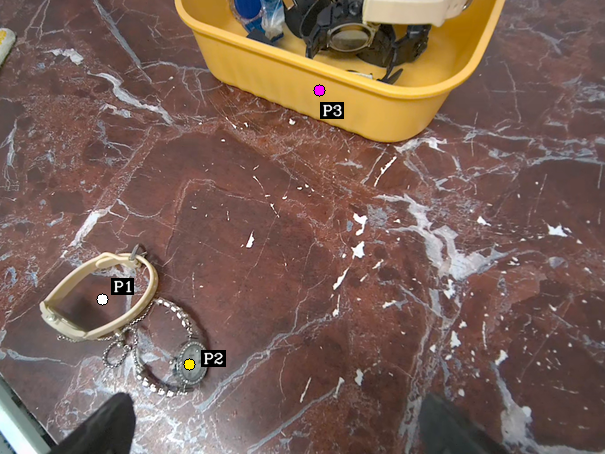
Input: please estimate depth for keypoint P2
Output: 196 mm.
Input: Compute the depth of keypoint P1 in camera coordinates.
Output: About 234 mm.
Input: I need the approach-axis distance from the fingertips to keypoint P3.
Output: Roughly 191 mm.
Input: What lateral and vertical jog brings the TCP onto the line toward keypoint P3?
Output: Shift it 32 mm right and 77 mm up.
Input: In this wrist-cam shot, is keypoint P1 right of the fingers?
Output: No
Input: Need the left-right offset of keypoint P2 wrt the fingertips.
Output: Should be 56 mm left.
